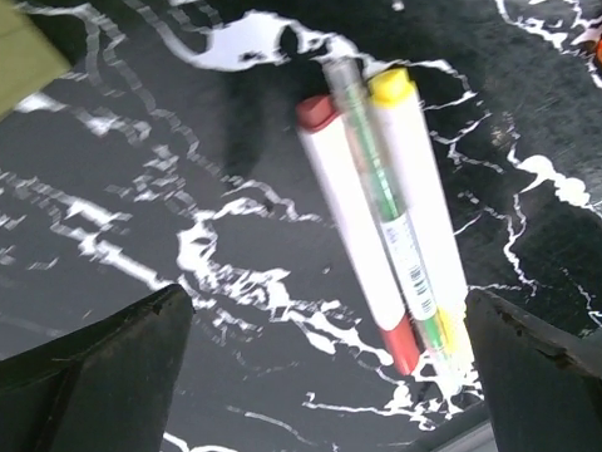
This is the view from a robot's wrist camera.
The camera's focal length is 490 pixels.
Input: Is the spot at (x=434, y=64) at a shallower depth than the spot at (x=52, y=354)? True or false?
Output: false
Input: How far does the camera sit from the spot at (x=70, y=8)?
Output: The distance between the lens and the spot at (x=70, y=8) is 14.1 cm.
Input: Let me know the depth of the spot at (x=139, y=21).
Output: Looking through the camera, the spot at (x=139, y=21) is about 14.1 cm away.
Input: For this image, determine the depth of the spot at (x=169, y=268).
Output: In this image, the depth of the spot at (x=169, y=268) is roughly 19.5 cm.
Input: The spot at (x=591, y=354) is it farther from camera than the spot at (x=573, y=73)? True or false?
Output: false
